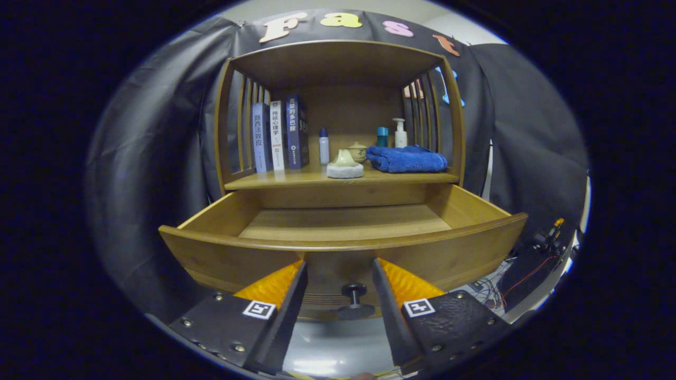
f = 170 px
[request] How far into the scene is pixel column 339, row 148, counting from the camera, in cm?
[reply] 64.0 cm or so.
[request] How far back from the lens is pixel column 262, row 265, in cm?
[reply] Approximately 13.5 cm.
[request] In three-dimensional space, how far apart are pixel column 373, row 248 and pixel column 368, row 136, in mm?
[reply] ~595 mm
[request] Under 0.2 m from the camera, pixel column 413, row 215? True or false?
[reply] False
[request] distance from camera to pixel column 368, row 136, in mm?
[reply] Depth: 628 mm.
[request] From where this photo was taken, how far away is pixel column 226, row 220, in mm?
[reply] Depth: 294 mm.
